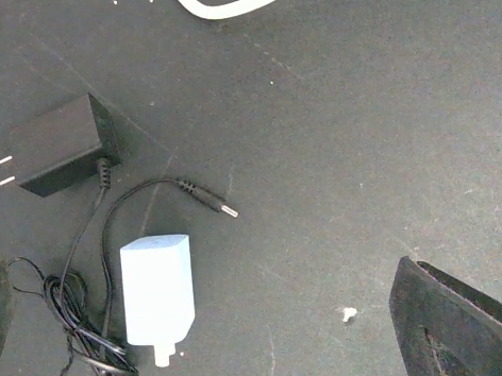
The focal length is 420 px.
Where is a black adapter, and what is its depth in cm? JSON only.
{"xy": [57, 147], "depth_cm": 20.5}
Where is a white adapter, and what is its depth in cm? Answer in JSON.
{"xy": [154, 261], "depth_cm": 18.4}
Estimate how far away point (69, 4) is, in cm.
24.5
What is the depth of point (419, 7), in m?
0.22
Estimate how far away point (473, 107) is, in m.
0.21
